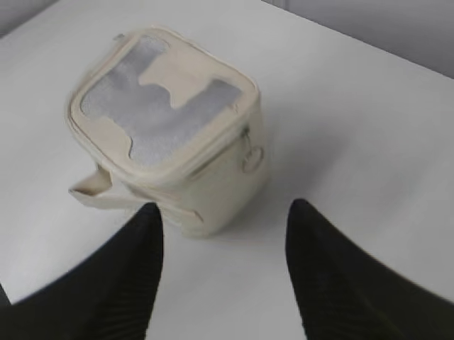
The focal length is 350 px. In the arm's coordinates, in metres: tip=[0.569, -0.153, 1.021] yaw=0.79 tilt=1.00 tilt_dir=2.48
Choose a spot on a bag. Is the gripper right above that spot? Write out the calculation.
Bag: at (169, 127)
Where the gripper would land: (270, 318)
Offset right in the picture: about -0.064 m
Offset up in the picture: about 0.134 m
Picture right, in the arm's axes = (cos(yaw), sin(yaw)) = (cos(0.79), sin(0.79)) = (0.704, 0.710)
Picture up, in the arm's axes = (-sin(yaw), cos(yaw)) = (-0.710, 0.704)
Move = offset right * picture right + offset up * picture up = -0.064 * (0.704, 0.710) + 0.134 * (-0.710, 0.704) = (-0.140, 0.049) m
Target = tip + move = (0.569, -0.153) + (-0.140, 0.049) = (0.429, -0.104) m
Length of the move = sqrt((-0.140)^2 + 0.049^2) = 0.148 m
Lined up (within 0.02 m)? 0.148 >= 0.02, so no
